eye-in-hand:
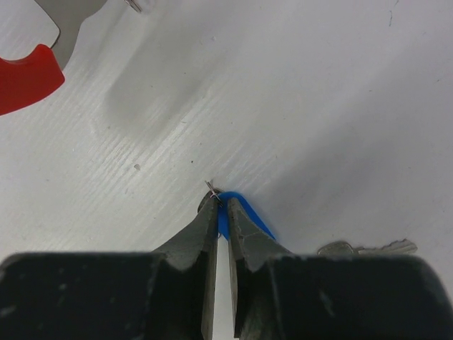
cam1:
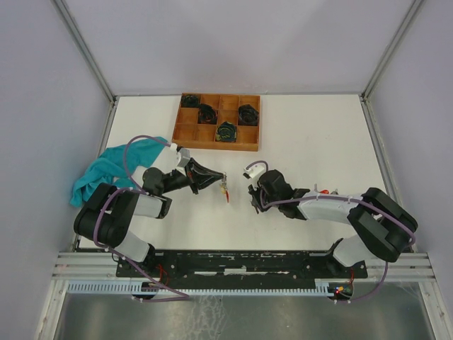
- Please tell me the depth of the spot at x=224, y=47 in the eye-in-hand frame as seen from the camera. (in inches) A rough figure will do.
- about 6 in
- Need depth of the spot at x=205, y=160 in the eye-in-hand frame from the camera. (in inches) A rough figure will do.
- about 6 in
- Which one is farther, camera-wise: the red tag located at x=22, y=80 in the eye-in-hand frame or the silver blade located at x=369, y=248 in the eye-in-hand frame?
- the silver blade
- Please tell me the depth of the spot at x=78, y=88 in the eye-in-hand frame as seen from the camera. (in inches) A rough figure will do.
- about 6 in
